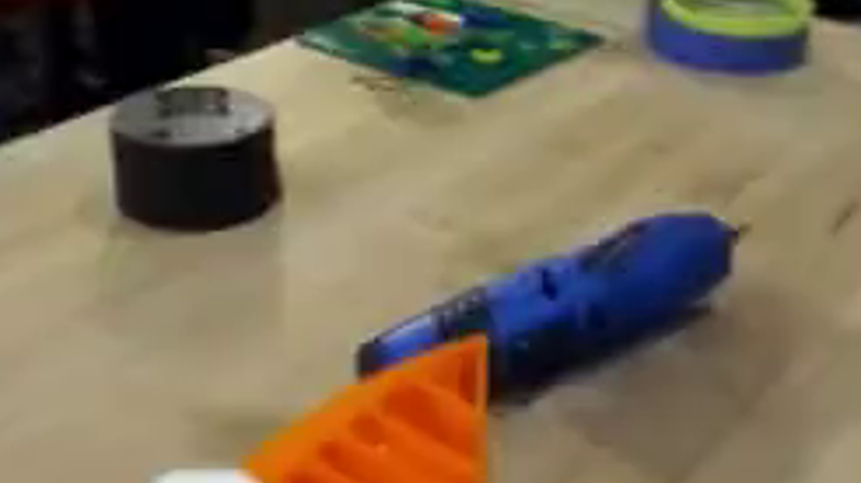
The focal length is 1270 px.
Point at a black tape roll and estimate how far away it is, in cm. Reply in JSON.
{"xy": [194, 131], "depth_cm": 64.2}
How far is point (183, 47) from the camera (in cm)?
258.1
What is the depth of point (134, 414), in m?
0.506
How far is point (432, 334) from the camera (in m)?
0.505
